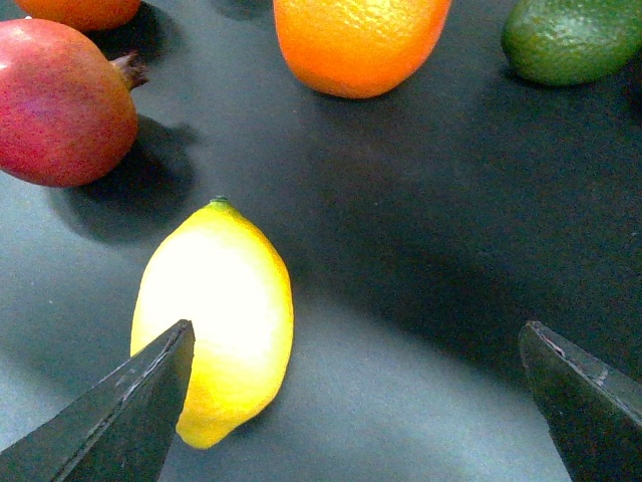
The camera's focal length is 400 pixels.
[request] Which is nearer the fingertip pads, the lemon @ (217,275) or the orange @ (353,49)?
[reply] lemon
[request] Is the closest approach of the TCP's axis to the red round fruit @ (67,110) within 2 inches? Return a boolean.
[reply] False
